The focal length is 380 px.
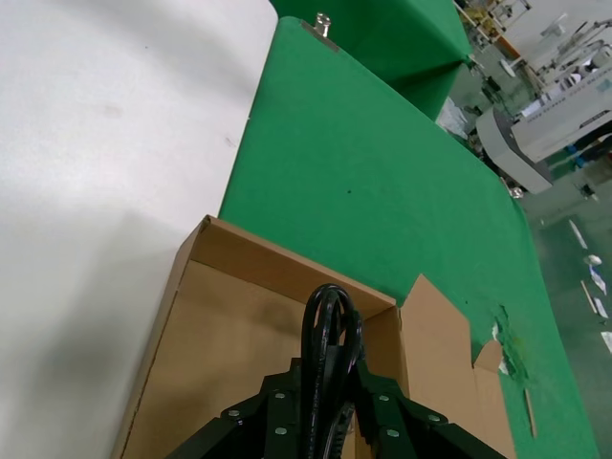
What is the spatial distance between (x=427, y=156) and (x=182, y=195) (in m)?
0.45

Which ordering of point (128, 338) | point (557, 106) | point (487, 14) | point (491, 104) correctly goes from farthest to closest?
point (487, 14)
point (491, 104)
point (557, 106)
point (128, 338)

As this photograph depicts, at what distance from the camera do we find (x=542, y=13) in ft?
17.17

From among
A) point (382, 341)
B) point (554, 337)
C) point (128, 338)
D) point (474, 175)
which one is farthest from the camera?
point (474, 175)

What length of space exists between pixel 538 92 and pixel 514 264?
6479 millimetres

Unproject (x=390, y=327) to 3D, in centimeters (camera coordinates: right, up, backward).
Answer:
(7.0, -8.1, -31.6)

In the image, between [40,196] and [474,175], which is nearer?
[40,196]

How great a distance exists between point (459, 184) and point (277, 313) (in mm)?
479

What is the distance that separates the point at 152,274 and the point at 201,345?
0.193 ft

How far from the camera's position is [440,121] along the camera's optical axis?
2.91 meters

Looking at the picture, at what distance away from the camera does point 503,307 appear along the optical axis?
542 mm

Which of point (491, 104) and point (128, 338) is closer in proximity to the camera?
point (128, 338)

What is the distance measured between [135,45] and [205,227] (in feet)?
0.73

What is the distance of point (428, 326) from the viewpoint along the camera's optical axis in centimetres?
34.9

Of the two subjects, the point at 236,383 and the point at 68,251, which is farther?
the point at 236,383

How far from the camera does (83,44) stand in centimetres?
31.5

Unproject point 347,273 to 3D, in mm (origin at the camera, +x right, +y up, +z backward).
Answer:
(40, -42, -380)

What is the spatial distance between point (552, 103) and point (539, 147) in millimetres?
326

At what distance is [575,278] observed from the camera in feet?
10.04

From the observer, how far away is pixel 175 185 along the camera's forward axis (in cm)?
30.2

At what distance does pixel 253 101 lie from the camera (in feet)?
1.36

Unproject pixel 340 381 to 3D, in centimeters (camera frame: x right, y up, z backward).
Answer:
(1.2, -5.6, -14.1)

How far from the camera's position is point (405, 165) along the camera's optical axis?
56.2cm
